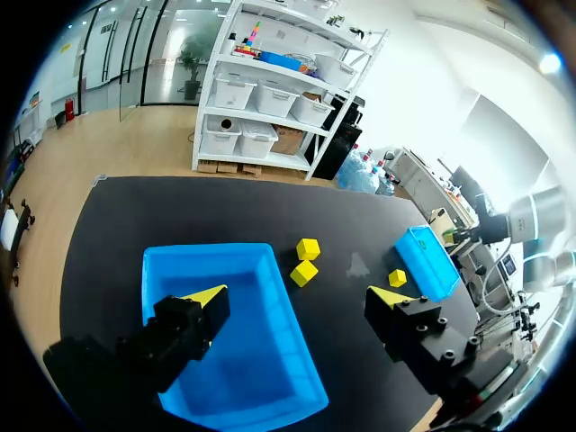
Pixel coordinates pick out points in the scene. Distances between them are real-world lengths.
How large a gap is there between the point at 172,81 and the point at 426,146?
4.422 m

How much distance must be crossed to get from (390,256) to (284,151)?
151.8 centimetres

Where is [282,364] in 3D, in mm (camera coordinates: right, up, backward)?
(-20, -201, -207)

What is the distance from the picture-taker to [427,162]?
2.643 m

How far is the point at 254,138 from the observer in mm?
1371

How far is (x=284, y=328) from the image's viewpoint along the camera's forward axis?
0.689 feet

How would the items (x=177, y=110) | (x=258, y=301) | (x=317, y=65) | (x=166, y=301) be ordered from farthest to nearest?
1. (x=177, y=110)
2. (x=317, y=65)
3. (x=258, y=301)
4. (x=166, y=301)

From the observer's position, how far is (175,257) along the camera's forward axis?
7.77 inches

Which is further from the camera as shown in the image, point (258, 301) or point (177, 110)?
point (177, 110)

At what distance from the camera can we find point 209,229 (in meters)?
0.308

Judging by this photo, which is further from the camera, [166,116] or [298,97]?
[166,116]

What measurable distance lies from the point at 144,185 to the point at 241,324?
33.5 centimetres

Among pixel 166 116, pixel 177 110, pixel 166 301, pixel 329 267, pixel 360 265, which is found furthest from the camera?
pixel 177 110

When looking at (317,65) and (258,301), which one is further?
(317,65)

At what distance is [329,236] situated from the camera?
418 mm

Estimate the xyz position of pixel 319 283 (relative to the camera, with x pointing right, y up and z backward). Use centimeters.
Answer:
(4.0, -11.4, -32.6)

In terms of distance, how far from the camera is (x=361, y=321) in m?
0.299

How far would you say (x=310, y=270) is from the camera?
30.4cm

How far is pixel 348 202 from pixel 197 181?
41.4 cm

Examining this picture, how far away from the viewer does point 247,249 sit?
24.0 centimetres

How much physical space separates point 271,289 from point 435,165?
3.932 meters

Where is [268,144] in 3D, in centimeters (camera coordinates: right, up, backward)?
(-23.0, 62.1, -146.4)

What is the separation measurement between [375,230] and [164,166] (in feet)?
5.336
